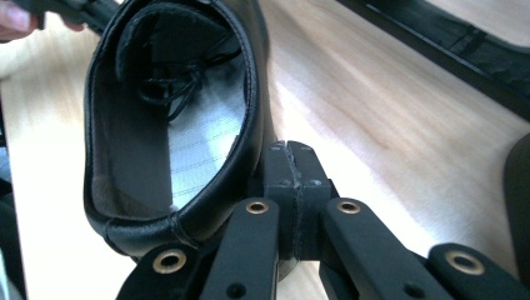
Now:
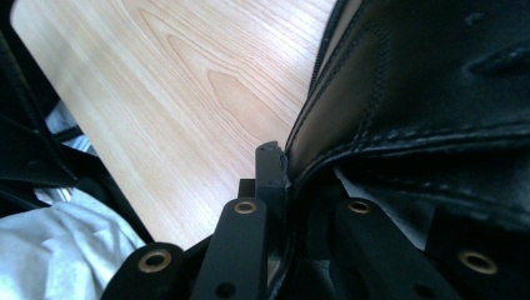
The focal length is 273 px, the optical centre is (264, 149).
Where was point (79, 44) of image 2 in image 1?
[41, 60]
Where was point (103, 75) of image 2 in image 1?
[49, 92]
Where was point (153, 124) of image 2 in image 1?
[73, 148]
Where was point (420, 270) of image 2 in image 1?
on the gripper
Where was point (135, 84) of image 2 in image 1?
[74, 108]
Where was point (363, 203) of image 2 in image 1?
on the gripper
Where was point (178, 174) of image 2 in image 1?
[75, 200]
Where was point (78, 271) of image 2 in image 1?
out of view
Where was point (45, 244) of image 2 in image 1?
out of view
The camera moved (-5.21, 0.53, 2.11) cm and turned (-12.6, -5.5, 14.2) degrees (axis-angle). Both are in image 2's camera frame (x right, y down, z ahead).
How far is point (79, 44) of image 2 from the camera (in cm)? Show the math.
In image 1: (41, 60)
Lens distortion: small
Without the rotation = (41, 60) rotated by (12.6, 5.5, -14.2) degrees = (45, 55)
Shift in x = 45 − 79 = -34 px
Pixels from centre = 45 − 264 = -219 px
Depth = (focal length × move right − pixels from centre × move ahead) ÷ shift = (273 × (-5.21) − (-219) × 2.11) ÷ (-34) = (-1422.33 − (-462.09)) ÷ (-34) = -960.24 ÷ (-34) = 28.2 cm
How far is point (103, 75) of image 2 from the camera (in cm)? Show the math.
In image 1: (49, 92)
Lens distortion: small
Without the rotation = (49, 92) rotated by (12.6, 5.5, -14.2) degrees = (65, 85)
Shift in x = 65 − 103 = -38 px
Pixels from centre = 65 − 264 = -199 px
Depth = (focal length × move right − pixels from centre × move ahead) ÷ shift = (273 × (-5.21) − (-199) × 2.11) ÷ (-38) = (-1422.33 − (-419.89)) ÷ (-38) = -1002.44 ÷ (-38) = 26.4 cm
